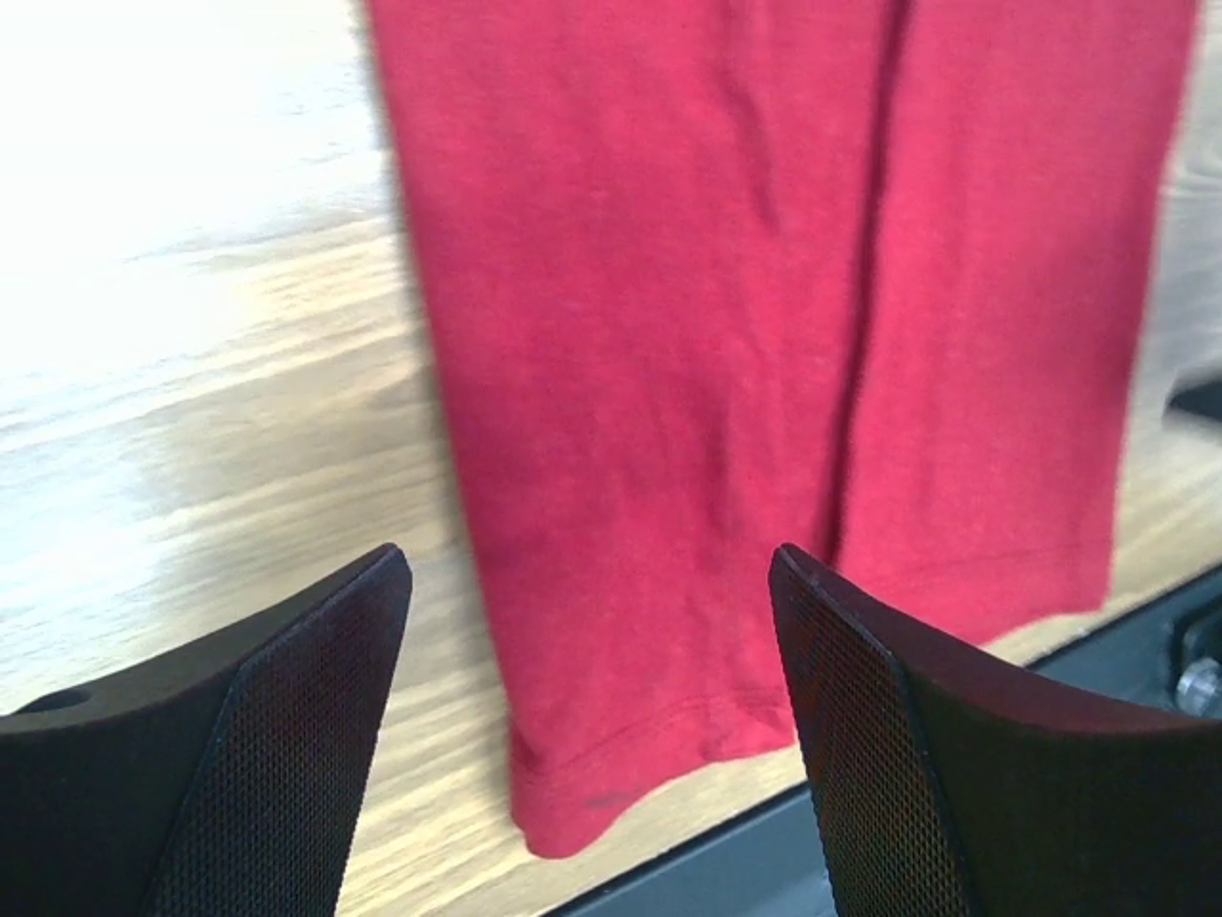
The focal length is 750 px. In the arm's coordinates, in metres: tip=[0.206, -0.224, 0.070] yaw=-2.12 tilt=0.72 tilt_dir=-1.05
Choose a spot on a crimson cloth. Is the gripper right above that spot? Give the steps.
Crimson cloth: at (783, 268)
Spot straight below the gripper: (514, 493)
Gap right in the image ≈ 0.083 m
Gap up in the image ≈ 0.056 m
Image right, in the arm's axes = (cos(yaw), sin(yaw)) = (cos(-2.12), sin(-2.12)) = (-0.522, -0.853)
Image up, in the arm's axes = (-sin(yaw), cos(yaw)) = (0.853, -0.522)
Move = gap right * image right + gap up * image up = 0.083 * (-0.522, -0.853) + 0.056 * (0.853, -0.522) = (0.004, -0.100) m
Target = tip + move = (0.206, -0.224) + (0.004, -0.100) = (0.210, -0.324) m
Distance to move = sqrt(0.004^2 + (-0.100)^2) = 0.100 m
Lined up (within 0.02 m)? 0.100 >= 0.02, so no
